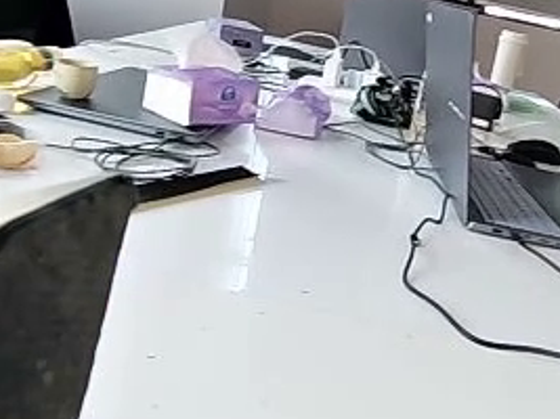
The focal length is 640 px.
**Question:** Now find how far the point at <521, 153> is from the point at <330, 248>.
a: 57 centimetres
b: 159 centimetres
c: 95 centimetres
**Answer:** a

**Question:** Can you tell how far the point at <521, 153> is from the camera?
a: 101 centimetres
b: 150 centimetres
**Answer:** a

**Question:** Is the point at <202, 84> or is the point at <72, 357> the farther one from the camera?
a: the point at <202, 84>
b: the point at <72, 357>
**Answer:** a

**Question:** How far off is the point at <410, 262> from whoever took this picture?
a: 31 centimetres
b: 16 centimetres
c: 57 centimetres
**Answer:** c

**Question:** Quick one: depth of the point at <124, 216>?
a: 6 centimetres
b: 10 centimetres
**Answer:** b

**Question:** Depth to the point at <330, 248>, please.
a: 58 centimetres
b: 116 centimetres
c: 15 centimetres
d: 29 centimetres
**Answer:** a

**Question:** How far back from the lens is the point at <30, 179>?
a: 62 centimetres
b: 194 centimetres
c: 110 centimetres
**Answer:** a

